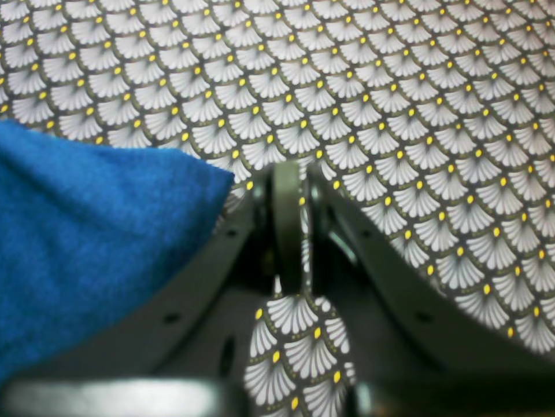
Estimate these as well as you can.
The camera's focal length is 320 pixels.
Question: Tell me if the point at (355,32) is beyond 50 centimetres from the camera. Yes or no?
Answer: no

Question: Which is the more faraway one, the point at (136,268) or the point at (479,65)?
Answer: point at (479,65)

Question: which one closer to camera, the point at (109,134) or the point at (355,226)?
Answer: point at (355,226)

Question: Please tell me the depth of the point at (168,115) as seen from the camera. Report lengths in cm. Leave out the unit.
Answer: 24.3

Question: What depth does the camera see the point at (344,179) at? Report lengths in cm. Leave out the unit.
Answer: 22.4

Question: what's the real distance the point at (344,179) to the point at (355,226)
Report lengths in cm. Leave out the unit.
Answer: 14.6

